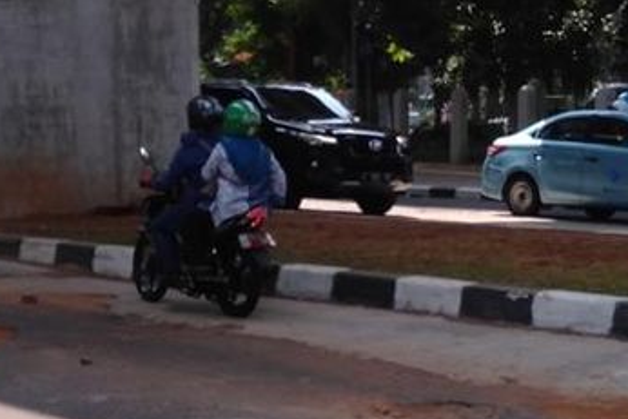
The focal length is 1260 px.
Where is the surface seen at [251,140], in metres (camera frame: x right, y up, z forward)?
(-0.42, 0.47, 8.47)

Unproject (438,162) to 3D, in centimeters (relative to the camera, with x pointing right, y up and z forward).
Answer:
(290, 111, 2959)

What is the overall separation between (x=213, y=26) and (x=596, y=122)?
20322 mm

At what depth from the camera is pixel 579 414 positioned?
613 centimetres

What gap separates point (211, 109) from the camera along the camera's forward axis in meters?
9.00

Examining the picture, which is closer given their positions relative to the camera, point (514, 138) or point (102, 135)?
point (102, 135)

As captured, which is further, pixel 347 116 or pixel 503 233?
pixel 347 116

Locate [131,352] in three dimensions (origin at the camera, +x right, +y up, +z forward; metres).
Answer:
(-1.09, -0.85, 7.45)

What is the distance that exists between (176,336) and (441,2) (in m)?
19.4

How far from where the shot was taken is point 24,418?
589 cm

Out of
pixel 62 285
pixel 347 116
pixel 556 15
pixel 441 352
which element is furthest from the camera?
pixel 556 15

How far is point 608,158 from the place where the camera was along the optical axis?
611 inches

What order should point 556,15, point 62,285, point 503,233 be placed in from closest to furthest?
point 62,285 → point 503,233 → point 556,15

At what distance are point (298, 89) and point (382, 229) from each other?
4.65m

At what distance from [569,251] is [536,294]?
102 inches

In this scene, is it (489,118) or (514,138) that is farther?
(489,118)

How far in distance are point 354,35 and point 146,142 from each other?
50.0 ft

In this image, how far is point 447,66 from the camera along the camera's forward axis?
28.4 metres

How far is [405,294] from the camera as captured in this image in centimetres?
916

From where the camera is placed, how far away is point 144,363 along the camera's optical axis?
7.13m

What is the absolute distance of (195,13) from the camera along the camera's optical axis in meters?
14.8

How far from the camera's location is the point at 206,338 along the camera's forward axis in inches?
313

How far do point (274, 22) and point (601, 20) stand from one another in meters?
9.29
